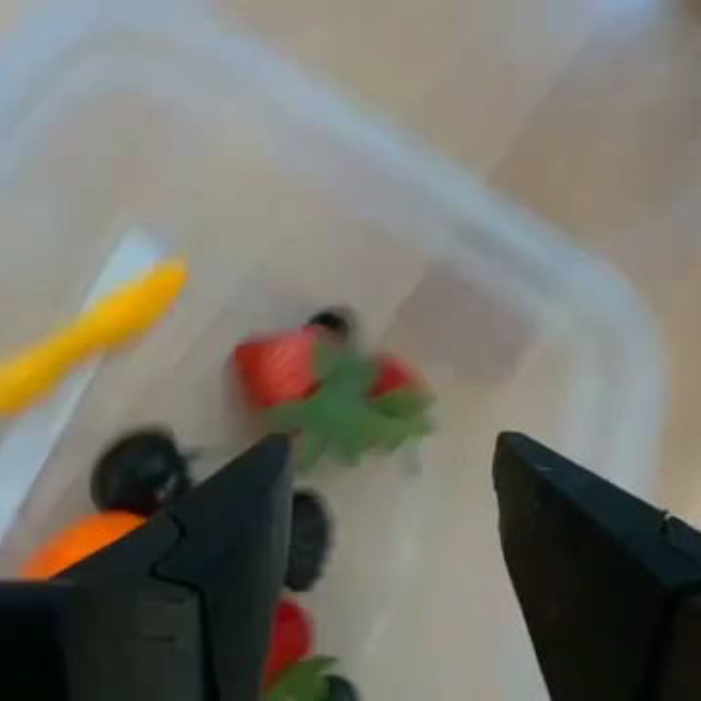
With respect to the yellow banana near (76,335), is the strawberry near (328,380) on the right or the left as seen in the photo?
right
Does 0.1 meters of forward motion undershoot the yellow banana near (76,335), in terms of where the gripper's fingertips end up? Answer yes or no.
No.
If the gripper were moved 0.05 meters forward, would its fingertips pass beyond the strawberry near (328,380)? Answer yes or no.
No.
